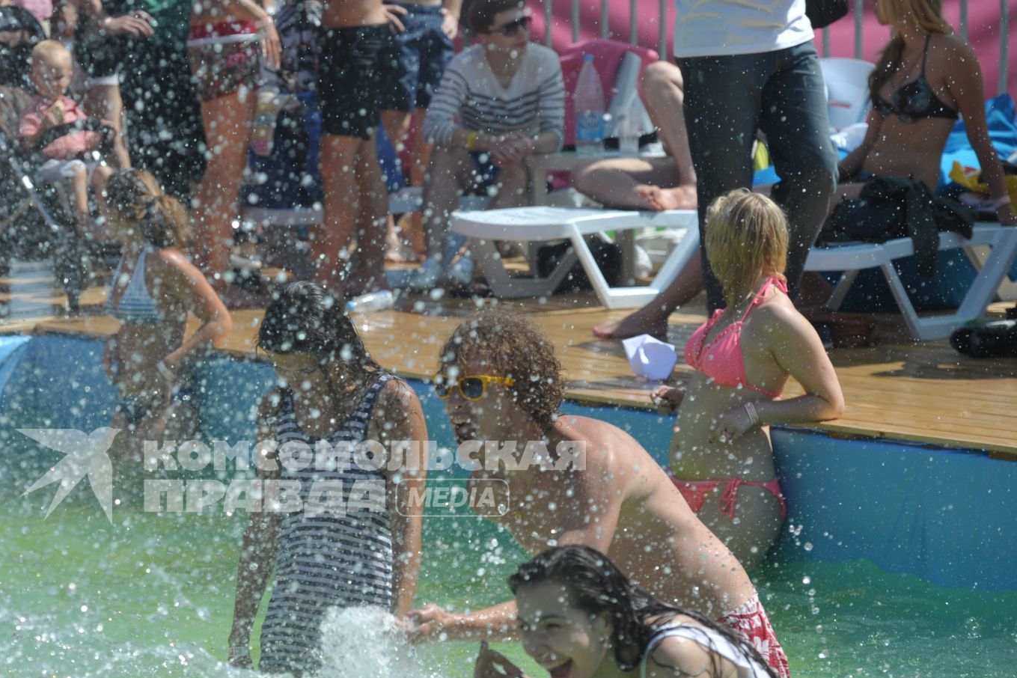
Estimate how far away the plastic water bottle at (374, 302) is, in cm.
1753.1
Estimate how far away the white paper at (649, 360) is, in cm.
1318.0
